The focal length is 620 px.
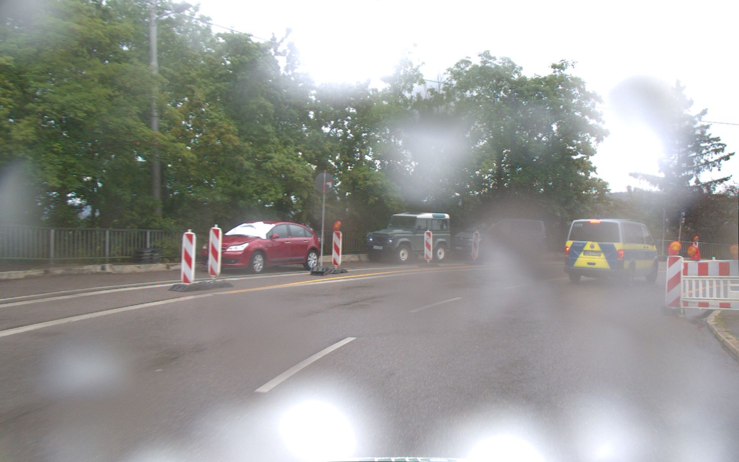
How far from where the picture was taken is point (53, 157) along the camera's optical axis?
16063 mm

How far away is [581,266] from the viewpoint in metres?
18.5

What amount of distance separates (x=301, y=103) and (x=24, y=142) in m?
14.4

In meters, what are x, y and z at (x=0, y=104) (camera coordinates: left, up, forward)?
(9.34, 2.92, 15.47)

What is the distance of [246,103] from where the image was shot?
2385 centimetres

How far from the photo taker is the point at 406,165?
28.9 meters

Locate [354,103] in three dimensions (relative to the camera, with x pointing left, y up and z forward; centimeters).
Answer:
(101, 559, 2942)

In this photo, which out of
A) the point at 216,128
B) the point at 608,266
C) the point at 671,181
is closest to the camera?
the point at 608,266

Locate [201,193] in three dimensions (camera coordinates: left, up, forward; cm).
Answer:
(608, 113, 2170)

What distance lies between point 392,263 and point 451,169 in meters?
6.82

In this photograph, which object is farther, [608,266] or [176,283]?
[608,266]

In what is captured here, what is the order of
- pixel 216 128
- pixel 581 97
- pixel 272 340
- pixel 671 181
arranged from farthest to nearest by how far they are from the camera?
pixel 671 181 → pixel 581 97 → pixel 216 128 → pixel 272 340

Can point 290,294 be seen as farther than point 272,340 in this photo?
Yes

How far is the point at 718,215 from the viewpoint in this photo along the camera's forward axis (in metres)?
39.4

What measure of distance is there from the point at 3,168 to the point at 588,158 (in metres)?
31.7

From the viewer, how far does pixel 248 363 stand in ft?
22.7

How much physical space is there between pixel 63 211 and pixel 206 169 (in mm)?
4997

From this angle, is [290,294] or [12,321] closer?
[12,321]

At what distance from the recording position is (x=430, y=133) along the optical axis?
3107 centimetres

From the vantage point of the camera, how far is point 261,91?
24.1 meters

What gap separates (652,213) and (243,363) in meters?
43.5

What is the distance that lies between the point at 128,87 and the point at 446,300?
1154 centimetres

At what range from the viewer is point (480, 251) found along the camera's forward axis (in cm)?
2792
